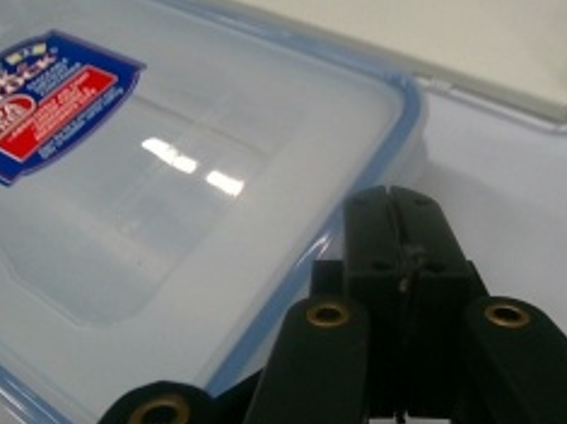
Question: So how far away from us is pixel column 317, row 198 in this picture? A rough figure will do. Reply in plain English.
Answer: The depth of pixel column 317, row 198 is 19cm.

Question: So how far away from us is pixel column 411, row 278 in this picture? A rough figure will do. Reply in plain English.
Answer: The depth of pixel column 411, row 278 is 8cm.

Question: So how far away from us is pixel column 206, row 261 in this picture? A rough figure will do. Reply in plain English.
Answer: The depth of pixel column 206, row 261 is 19cm.

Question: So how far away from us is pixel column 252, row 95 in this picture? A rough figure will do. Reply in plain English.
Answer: The depth of pixel column 252, row 95 is 22cm.

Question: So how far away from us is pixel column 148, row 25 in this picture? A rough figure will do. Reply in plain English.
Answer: The depth of pixel column 148, row 25 is 25cm.

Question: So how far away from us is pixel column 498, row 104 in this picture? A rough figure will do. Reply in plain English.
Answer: The depth of pixel column 498, row 104 is 22cm.

